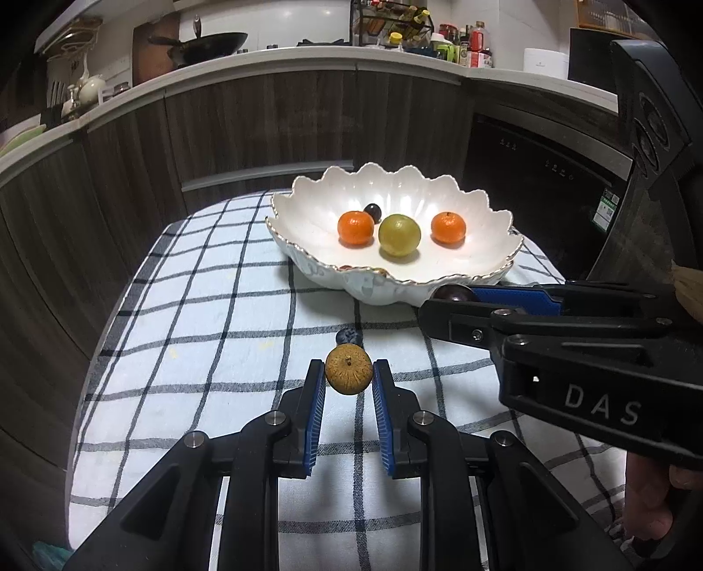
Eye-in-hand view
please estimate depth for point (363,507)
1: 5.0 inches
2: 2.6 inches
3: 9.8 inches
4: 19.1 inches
1
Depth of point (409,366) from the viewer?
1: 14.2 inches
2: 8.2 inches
2
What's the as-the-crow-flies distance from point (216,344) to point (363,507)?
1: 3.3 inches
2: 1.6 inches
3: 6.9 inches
3
